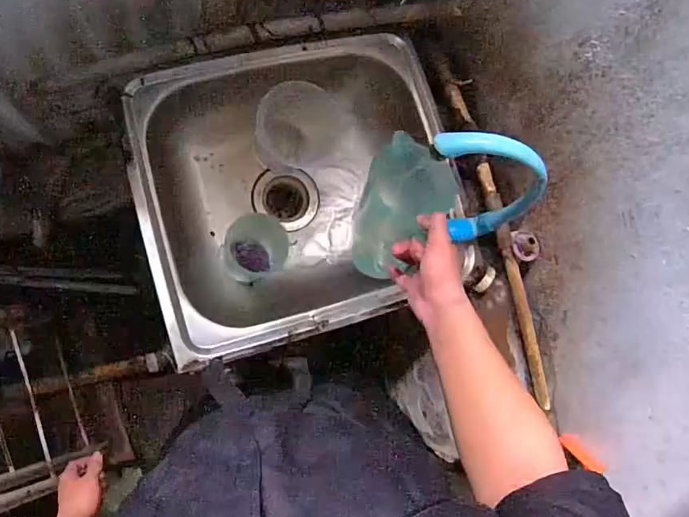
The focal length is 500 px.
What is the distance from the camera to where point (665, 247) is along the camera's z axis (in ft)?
1.69

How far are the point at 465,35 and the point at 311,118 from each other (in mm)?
301

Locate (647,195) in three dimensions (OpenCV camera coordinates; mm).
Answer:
(382, -76, 529)

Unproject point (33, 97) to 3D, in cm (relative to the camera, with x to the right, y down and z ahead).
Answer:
(-54.6, -29.7, 72.9)

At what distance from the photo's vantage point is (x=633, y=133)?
52.4 cm

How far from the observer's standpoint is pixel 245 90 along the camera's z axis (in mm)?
744

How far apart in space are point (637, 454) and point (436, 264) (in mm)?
447

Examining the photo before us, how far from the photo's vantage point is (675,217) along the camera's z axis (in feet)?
1.61

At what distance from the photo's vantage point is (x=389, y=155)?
24.50 inches

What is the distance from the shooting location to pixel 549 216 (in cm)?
72.7

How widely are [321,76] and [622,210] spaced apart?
49.1 centimetres

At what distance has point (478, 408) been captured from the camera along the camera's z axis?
452 millimetres

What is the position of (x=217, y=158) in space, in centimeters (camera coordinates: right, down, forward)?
(-20.2, -16.2, 76.9)

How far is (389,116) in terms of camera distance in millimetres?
813

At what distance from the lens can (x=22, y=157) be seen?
817 millimetres
